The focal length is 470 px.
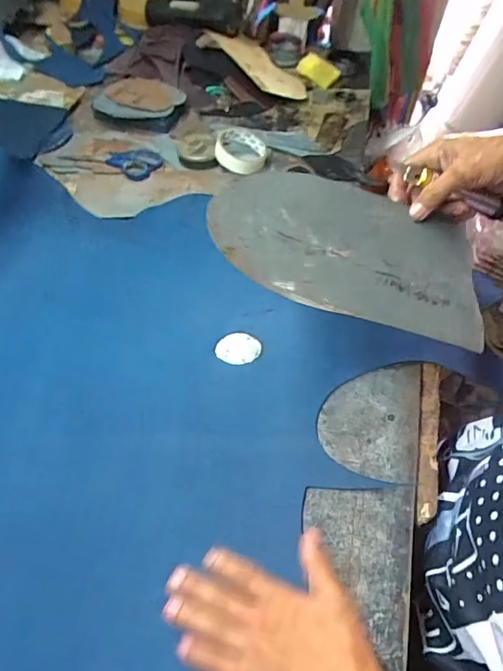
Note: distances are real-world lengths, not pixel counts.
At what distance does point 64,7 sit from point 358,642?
1327 mm

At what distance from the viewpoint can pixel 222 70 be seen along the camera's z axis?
0.951 m

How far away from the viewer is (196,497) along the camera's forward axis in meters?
0.457

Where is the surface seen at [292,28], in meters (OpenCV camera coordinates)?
(0.093, -0.691, 1.058)

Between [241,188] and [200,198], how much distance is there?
280 mm

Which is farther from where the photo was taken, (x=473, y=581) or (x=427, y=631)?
(x=427, y=631)

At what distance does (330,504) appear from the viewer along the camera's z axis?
44.7cm

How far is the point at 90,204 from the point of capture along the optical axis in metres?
0.709

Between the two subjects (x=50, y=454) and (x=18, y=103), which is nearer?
(x=50, y=454)

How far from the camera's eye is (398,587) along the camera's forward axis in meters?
0.403

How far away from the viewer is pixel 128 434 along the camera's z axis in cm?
50.4

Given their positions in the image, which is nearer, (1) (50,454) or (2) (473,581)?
(2) (473,581)

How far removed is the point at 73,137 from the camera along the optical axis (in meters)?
0.840

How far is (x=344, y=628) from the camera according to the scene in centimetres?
35.3

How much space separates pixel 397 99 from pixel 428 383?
775 millimetres

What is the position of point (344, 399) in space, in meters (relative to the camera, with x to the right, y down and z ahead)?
(0.101, 0.069, 0.508)

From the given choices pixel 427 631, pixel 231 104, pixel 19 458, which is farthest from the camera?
pixel 231 104

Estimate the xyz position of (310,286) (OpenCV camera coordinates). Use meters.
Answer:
(0.051, -0.042, 0.405)

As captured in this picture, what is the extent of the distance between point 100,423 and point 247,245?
0.863 feet

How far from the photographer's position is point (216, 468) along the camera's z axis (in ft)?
1.565

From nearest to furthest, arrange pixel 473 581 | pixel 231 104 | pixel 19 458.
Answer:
pixel 473 581 → pixel 19 458 → pixel 231 104

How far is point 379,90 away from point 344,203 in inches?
27.74

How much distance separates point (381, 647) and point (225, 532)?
0.157 metres
